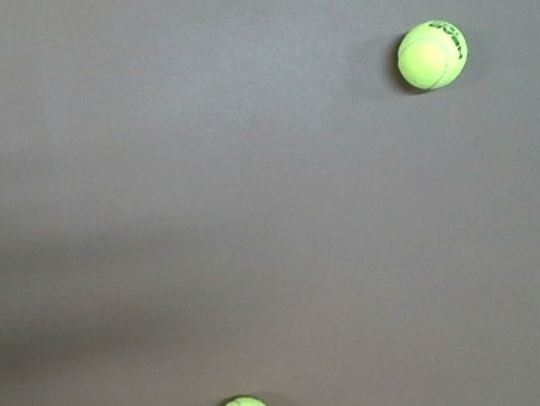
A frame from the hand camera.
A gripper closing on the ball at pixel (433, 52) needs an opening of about 6.6 cm.
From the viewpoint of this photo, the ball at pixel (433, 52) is 56.1 cm away.
